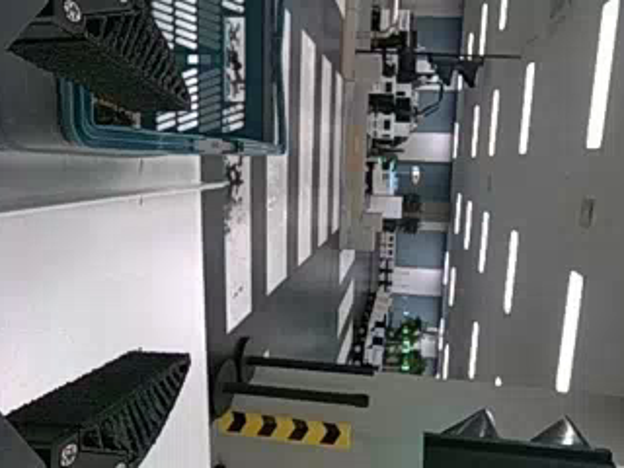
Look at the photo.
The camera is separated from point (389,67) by 860.2 centimetres.
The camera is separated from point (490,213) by 786.3 centimetres.
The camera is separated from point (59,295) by 39.7 centimetres.
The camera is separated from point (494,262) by 722.9 centimetres.
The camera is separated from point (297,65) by 380.1 centimetres.
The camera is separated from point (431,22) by 1257.3 centimetres.
